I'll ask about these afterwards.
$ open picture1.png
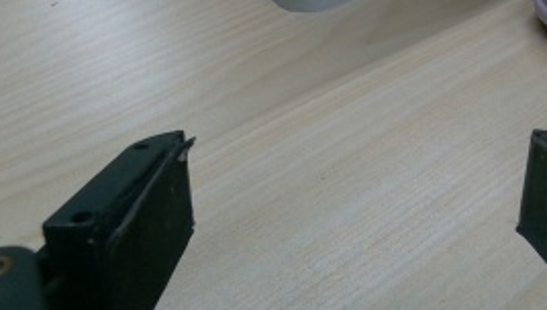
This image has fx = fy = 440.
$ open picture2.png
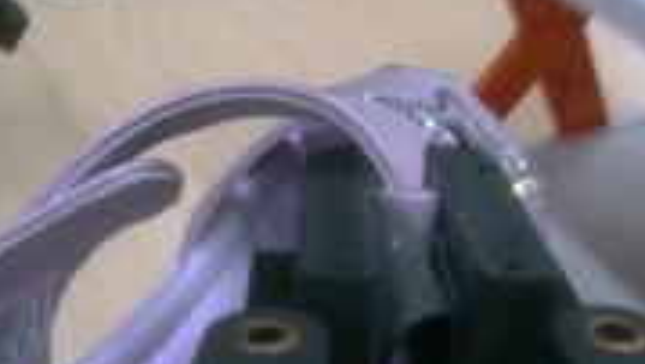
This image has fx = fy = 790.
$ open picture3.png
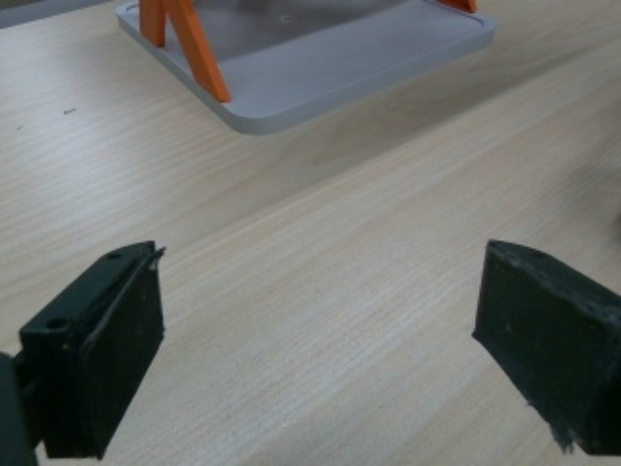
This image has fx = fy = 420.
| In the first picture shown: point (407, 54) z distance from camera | 21.4 cm |
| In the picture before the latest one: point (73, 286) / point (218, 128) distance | 12.5 cm |
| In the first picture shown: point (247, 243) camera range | 15.8 cm |
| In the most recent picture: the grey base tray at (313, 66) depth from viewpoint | 29.7 cm |
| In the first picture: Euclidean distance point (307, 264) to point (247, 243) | 2.2 cm |
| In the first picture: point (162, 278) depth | 8.7 cm |
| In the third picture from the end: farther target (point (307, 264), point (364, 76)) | point (364, 76) |
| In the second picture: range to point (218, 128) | 41.5 cm |
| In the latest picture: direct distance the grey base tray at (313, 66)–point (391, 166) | 11.1 cm |
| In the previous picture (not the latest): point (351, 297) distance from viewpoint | 8.1 cm |
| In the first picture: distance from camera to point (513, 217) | 15.1 cm |
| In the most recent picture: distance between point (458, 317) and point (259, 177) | 12.1 cm |
